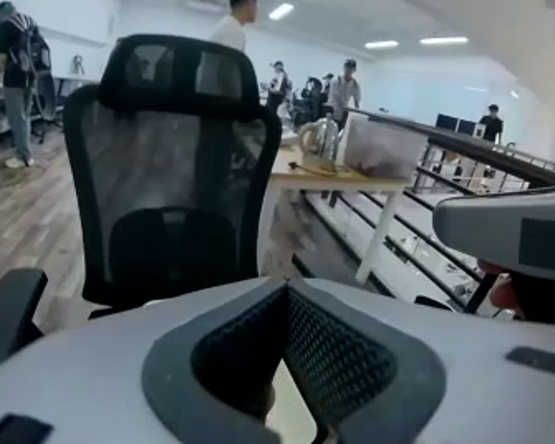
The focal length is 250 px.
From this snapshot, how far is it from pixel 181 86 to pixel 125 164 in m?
0.212

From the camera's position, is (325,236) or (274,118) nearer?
(274,118)

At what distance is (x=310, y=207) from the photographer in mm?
2382

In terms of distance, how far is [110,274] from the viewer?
1.816ft

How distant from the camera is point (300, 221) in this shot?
214.7 centimetres

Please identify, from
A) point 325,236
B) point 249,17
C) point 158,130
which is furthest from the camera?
point 325,236

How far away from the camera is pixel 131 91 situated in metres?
0.436

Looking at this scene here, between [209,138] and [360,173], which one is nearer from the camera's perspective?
[209,138]

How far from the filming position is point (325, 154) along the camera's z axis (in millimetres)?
1040

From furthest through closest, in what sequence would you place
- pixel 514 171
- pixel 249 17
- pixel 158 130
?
1. pixel 249 17
2. pixel 514 171
3. pixel 158 130

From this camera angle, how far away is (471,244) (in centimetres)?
11.4

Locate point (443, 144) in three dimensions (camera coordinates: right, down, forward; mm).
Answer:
(897, -374, 1161)

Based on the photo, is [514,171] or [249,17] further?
[249,17]

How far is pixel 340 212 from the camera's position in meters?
2.153

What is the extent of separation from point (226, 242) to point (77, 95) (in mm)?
489

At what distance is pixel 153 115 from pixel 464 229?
1.886 ft

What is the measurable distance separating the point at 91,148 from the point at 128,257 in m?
0.260

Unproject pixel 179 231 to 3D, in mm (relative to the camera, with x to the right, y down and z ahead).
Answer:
(-233, 28, 598)

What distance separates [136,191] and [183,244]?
16.9 cm

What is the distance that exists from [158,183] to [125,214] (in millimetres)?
104

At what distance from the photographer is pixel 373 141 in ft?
3.320

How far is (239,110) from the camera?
0.547 meters

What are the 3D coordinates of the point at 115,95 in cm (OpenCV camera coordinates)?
(-34.0, -24.1, 42.2)
